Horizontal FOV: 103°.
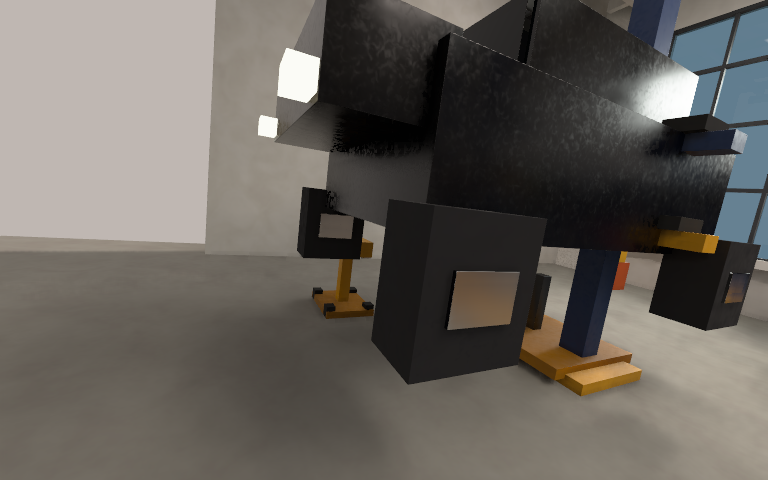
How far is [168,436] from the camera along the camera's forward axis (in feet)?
4.173

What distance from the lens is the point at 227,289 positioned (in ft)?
9.867

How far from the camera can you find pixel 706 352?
2.946 meters

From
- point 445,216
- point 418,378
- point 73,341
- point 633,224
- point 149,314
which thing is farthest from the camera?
point 149,314

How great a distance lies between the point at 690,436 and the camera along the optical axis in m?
1.689

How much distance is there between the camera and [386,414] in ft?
5.122

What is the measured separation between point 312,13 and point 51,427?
191.2 centimetres

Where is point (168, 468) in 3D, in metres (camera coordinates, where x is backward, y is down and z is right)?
(-1.136, 0.844, -0.796)

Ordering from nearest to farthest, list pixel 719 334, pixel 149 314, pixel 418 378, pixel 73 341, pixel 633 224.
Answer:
pixel 418 378
pixel 633 224
pixel 73 341
pixel 149 314
pixel 719 334

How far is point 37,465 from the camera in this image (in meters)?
1.087

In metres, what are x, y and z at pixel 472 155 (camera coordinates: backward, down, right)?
(-1.148, -0.315, 0.330)

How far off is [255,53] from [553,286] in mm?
5514

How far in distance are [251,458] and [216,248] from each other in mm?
3601

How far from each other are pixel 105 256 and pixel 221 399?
10.563 ft

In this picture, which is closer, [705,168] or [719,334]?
[705,168]

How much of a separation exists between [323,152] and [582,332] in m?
3.907

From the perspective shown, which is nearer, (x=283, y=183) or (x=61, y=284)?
(x=61, y=284)

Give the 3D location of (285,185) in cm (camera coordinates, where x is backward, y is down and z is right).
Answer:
(-448.8, -79.5, -143.7)

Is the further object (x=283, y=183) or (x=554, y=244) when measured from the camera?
(x=283, y=183)

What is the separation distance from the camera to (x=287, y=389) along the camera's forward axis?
1.656 m

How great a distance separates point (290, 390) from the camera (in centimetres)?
165.1

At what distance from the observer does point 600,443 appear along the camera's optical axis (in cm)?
154.8

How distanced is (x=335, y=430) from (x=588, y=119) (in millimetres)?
1822
